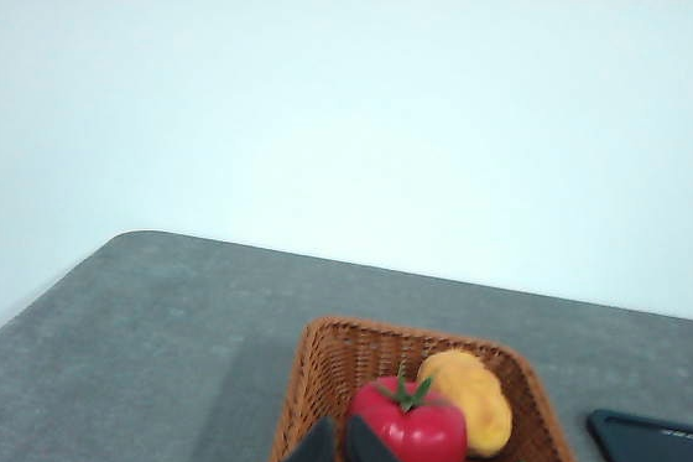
> From the camera's view, which side of the orange-yellow fruit at (472,398), left or right, is nearer to the gripper?
left
> To tow the orange-yellow fruit at (472,398) further from the centre of the photo, which side of it should the rope be tied to, right or left?
right
